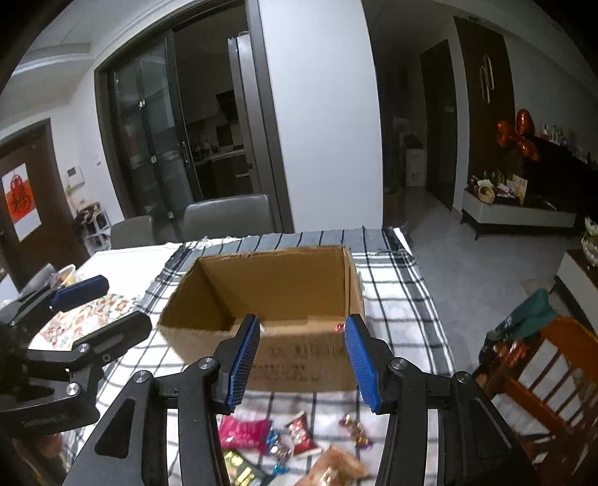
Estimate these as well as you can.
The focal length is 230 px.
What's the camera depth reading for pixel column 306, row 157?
Pixel column 306, row 157 is at a depth of 1.28 m.
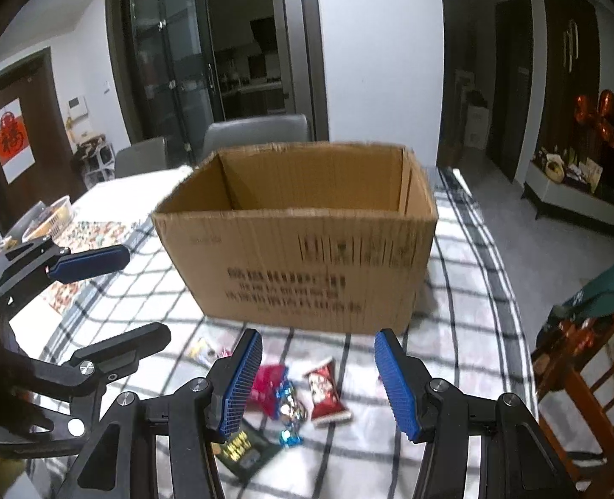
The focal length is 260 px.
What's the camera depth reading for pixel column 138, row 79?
Pixel column 138, row 79 is at a depth of 1.37 m.
